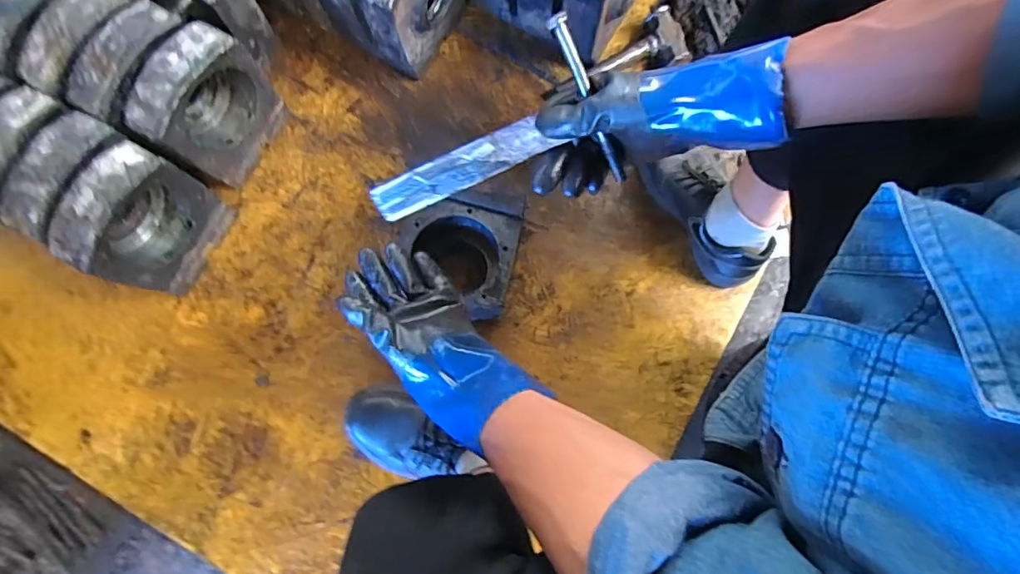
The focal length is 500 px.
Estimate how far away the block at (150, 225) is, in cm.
66.5
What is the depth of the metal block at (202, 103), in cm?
70.0
